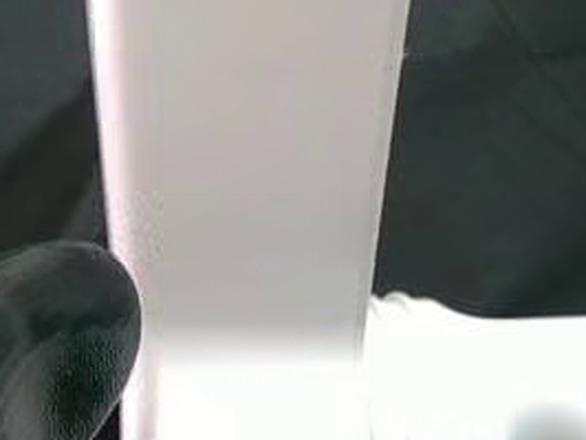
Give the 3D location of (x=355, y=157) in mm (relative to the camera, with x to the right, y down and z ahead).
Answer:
(8, -8, 115)

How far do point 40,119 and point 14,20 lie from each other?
0.272 ft

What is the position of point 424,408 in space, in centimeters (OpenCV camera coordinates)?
(2.0, 2.9, 13.8)

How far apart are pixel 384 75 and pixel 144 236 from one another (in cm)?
3.8

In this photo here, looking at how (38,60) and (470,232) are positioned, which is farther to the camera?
(38,60)

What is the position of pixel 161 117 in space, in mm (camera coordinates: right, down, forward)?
(-16, -13, 110)

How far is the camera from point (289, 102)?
11.0 centimetres

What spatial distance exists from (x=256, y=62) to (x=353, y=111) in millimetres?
14

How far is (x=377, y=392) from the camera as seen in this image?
0.449 ft

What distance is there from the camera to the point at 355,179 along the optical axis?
0.116 meters

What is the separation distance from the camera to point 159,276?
0.399 ft

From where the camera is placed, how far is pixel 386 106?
4.40 inches

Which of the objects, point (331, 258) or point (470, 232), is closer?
point (331, 258)

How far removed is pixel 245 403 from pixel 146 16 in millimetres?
58

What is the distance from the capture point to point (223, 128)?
111mm

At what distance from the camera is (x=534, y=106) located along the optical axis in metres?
0.300

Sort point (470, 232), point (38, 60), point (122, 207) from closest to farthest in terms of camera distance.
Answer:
point (122, 207), point (470, 232), point (38, 60)

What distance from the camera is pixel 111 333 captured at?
94 mm

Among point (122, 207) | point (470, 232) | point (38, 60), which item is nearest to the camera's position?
point (122, 207)

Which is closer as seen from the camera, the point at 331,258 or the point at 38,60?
the point at 331,258

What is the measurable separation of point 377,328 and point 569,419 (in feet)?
0.112

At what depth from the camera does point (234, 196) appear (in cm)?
11.7
